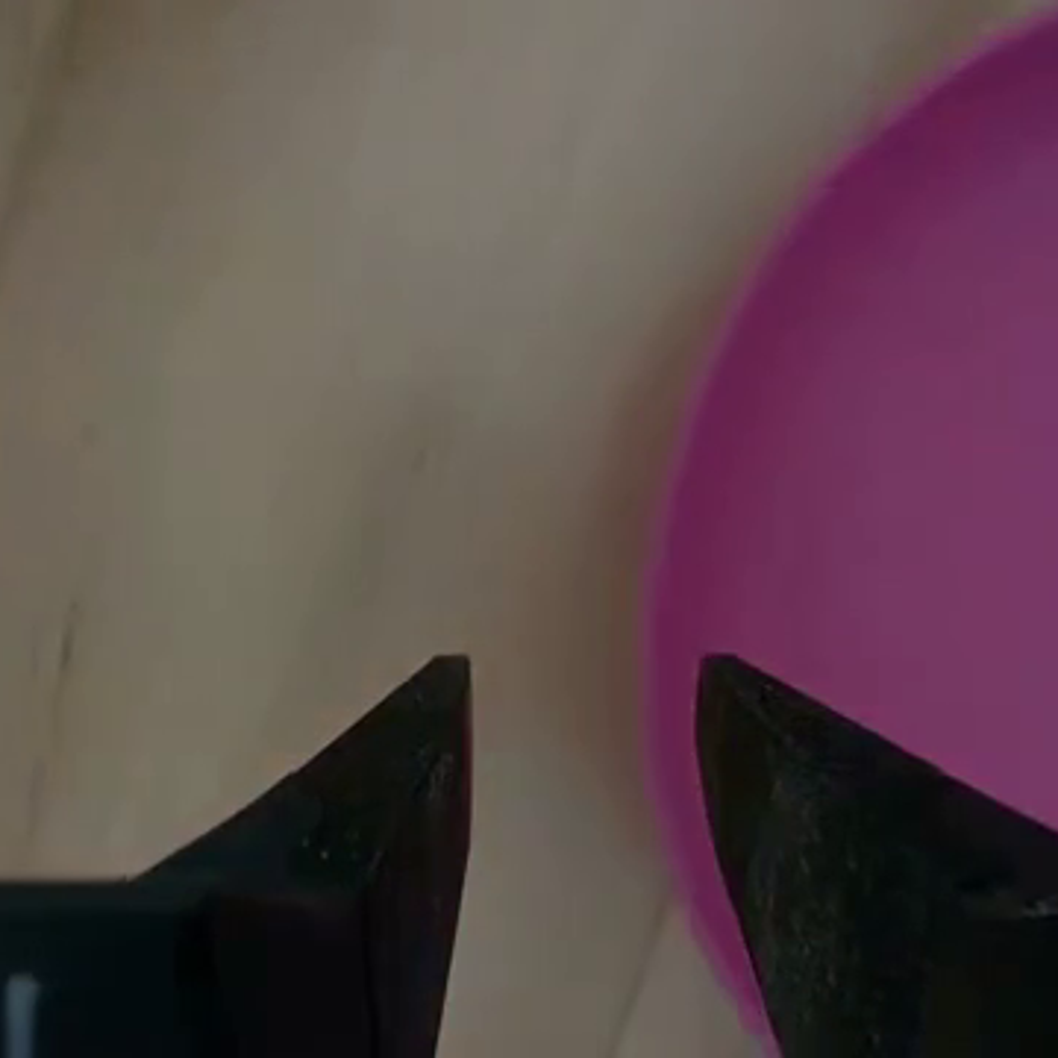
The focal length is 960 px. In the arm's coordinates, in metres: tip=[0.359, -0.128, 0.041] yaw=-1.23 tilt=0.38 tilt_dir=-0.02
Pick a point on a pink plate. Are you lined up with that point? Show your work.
Pink plate: pixel (1035, 442)
Going straight down, the gripper lands at: (528, 656)
Offset right in the image: about 0.087 m
Offset up in the image: about 0.036 m
Image right, in the arm's axes = (cos(yaw), sin(yaw)) = (cos(-1.23), sin(-1.23)) = (0.334, -0.942)
Image up, in the arm's axes = (-sin(yaw), cos(yaw)) = (0.942, 0.334)
Move = offset right * image right + offset up * image up = 0.087 * (0.334, -0.942) + 0.036 * (0.942, 0.334) = (0.063, -0.070) m
Target = tip + move = (0.359, -0.128) + (0.063, -0.070) = (0.422, -0.198) m
Length of the move = sqrt(0.063^2 + (-0.070)^2) = 0.094 m
Lined up (within 0.02 m)? 0.094 >= 0.02, so no
